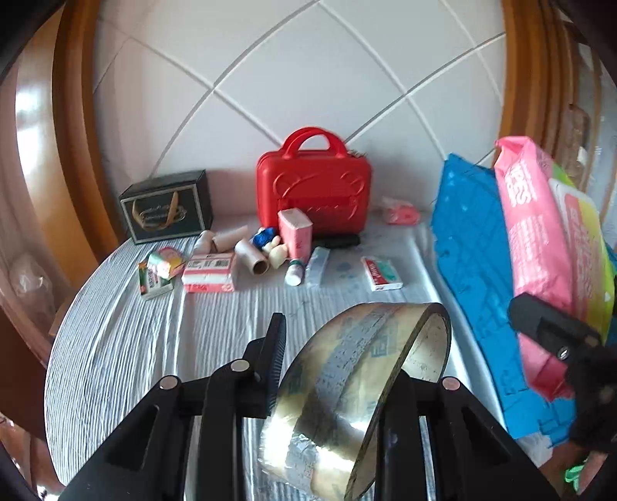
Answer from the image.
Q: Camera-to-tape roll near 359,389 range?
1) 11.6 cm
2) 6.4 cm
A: 2
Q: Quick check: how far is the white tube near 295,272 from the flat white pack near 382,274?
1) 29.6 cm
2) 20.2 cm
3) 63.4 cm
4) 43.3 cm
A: 2
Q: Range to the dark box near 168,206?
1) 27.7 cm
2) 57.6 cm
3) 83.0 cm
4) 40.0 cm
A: 2
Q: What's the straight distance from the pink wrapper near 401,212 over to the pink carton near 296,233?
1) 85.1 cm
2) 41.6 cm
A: 2
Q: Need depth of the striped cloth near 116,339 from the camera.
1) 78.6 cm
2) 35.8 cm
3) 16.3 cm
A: 2
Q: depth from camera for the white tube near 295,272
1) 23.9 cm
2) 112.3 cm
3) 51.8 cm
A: 3
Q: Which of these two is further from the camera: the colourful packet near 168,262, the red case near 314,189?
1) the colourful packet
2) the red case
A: 2
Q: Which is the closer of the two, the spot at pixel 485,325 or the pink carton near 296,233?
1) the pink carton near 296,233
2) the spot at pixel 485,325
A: 2
